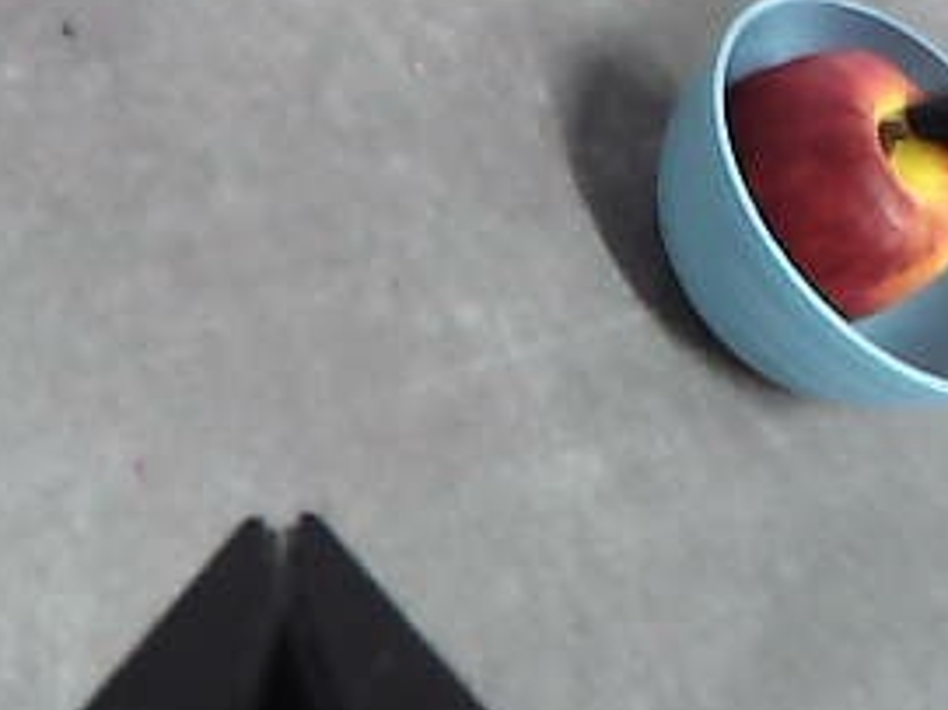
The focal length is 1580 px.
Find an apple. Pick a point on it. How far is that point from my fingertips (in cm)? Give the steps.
Where the fingertips would meet: at (297, 557), depth ≈ 12.3 cm
Apple: at (869, 208), depth ≈ 41.3 cm
Ahead = object depth - fingertip depth = 41.3 - 12.3 = 29.0 cm
Right of the fingertips ≈ 15.0 cm
Down from the fingertips ≈ -2.1 cm
Total distance = √(ahead² + right² + down²) = √(29.0² + 15.0² + (-2.1)²) = 32.7 cm
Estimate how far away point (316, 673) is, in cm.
9.4
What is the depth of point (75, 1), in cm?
39.9
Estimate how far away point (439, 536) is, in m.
0.373
